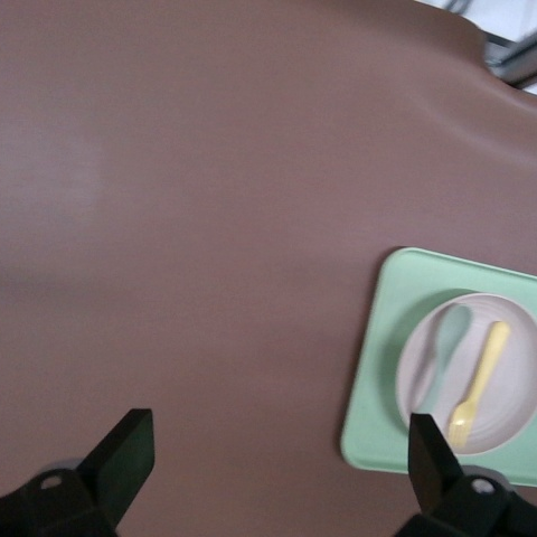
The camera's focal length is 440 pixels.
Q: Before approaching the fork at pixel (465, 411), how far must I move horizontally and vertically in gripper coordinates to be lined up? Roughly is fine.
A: Right 197 millimetres, down 133 millimetres
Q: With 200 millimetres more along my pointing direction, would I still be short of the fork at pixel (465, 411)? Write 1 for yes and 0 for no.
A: 1
